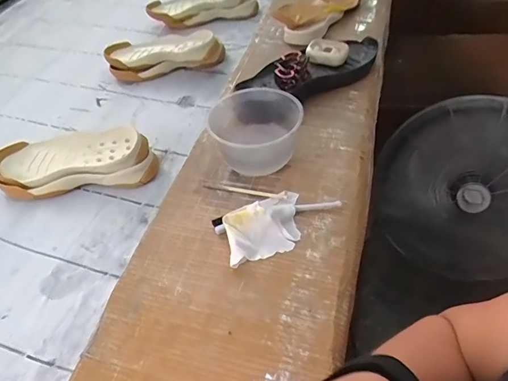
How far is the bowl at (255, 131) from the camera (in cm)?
59.5
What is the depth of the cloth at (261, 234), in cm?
51.0
